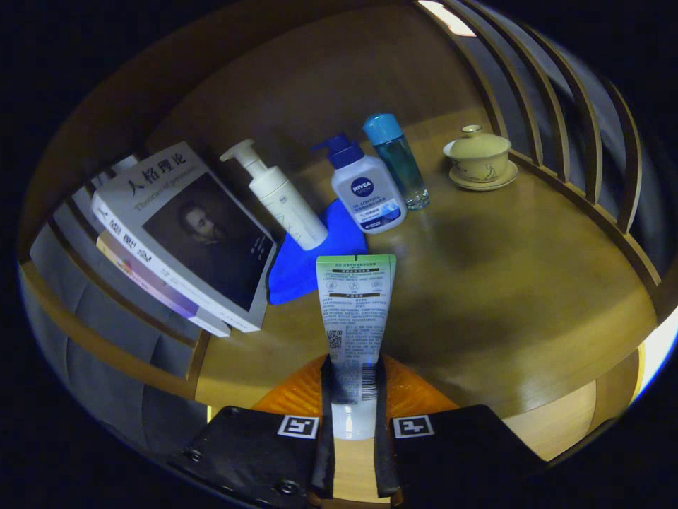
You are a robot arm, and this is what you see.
Between the blue pump @ (366, 191) and the saucer @ (486, 185), the distance is 13.6 cm.
The distance from the camera to the white pump bottle @ (282, 198) is 24.6 cm.
In this image, the depth of the spot at pixel (317, 227) is roughly 27.9 cm.
From where the picture was taken, the spot at pixel (398, 421) is about 5.6 cm away.
The nearer to the camera, of the blue cloth @ (309, 261) and the wooden countertop @ (508, 283), is the wooden countertop.
The spot at pixel (168, 271) and the spot at pixel (522, 282) differ in depth, and the closer of them is the spot at pixel (522, 282).
